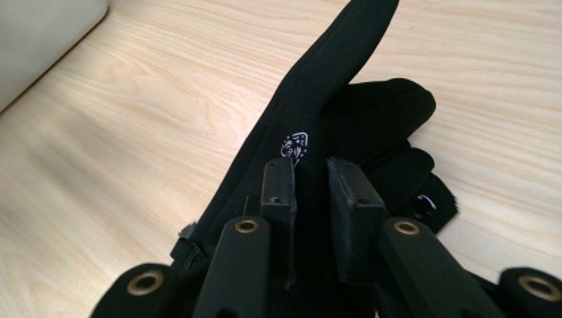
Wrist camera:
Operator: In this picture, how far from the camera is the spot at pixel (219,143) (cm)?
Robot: 22.8 centimeters from the camera.
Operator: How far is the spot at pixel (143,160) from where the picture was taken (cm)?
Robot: It's roughly 23.7 centimeters from the lens.
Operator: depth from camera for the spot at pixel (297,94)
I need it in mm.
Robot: Roughly 112 millimeters from the viewpoint.
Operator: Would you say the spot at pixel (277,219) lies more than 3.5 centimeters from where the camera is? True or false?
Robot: true
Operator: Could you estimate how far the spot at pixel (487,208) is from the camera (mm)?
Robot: 162 millimeters or so.
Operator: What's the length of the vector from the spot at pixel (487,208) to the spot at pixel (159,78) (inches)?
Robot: Approximately 11.2 inches.
